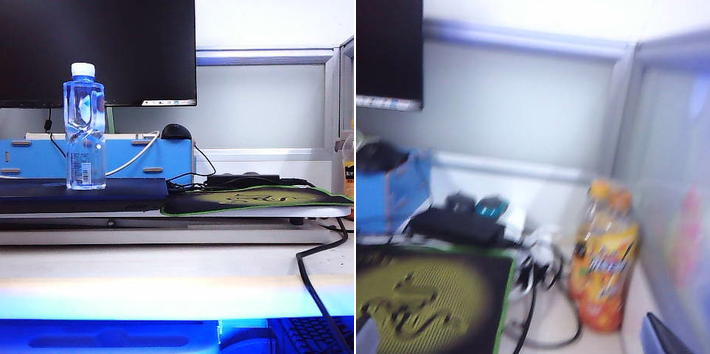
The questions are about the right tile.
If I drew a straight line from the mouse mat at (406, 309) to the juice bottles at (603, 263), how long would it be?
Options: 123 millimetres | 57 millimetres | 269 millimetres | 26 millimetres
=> 269 millimetres
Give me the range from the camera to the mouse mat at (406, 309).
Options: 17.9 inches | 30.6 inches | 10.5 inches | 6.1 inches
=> 17.9 inches
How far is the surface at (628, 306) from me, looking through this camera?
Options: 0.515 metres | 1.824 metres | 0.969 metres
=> 0.515 metres
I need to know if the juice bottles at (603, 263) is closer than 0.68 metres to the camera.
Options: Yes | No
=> Yes
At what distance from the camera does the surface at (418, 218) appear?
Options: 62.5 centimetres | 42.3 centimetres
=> 62.5 centimetres
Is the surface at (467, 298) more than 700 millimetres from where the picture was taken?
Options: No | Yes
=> No
